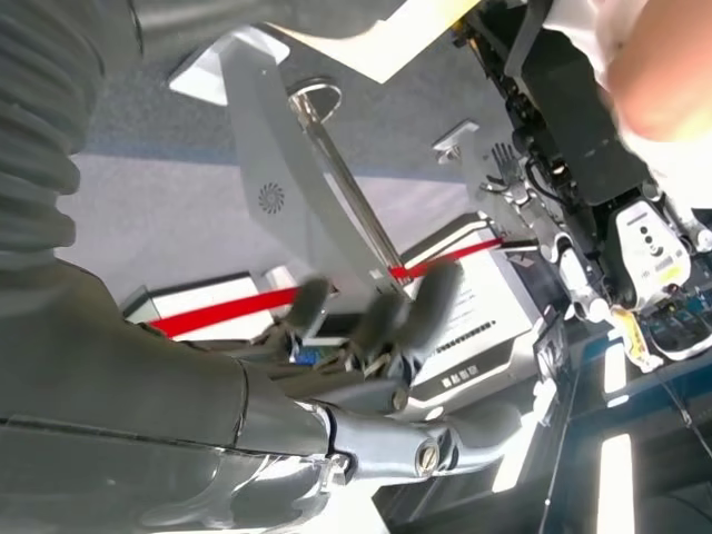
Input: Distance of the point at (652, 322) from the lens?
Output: 1.87 metres.
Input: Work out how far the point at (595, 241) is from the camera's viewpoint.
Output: Roughly 1.90 metres.
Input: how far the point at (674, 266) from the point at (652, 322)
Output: Approximately 0.26 metres.
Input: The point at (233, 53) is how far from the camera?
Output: Around 1.57 metres.
